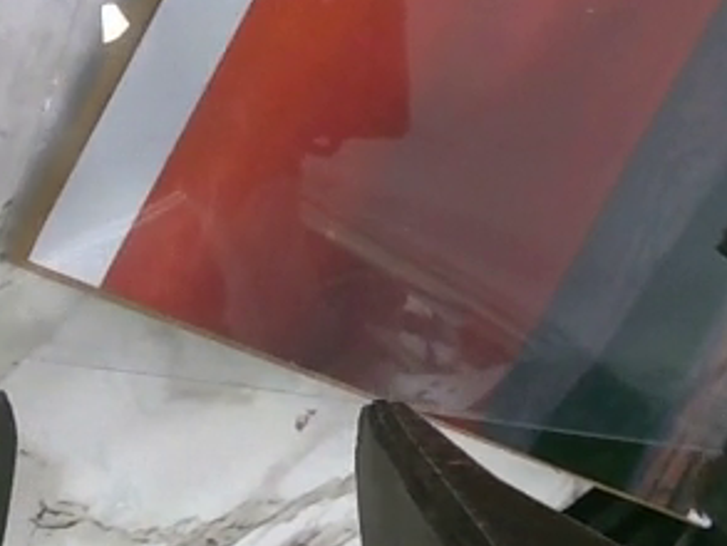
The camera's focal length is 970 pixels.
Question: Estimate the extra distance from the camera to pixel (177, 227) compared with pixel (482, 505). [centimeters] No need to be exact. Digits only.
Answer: 10

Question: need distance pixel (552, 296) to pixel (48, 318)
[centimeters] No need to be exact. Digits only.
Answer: 15

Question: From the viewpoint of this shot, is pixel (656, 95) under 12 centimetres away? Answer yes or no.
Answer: no

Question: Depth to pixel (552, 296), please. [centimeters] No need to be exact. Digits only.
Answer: 28

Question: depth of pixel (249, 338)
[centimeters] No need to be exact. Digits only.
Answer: 22

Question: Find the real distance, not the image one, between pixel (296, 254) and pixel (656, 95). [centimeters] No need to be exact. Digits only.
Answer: 12

